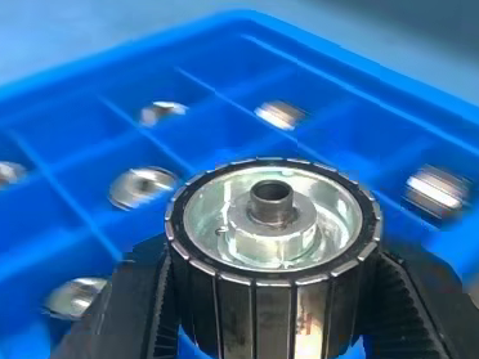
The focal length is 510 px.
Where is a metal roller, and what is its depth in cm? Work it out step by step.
Pixel: (273, 236)
Edges: (173, 266), (372, 266)
Apparent size = 372 - 173 = 199 px
True size ~ 3.1 cm
Depth = focal length * true size / apparent size = 510 * 3.1 / 199 = 7.9 cm
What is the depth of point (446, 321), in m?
0.07
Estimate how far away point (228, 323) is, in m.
0.08
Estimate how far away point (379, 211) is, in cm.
8.7
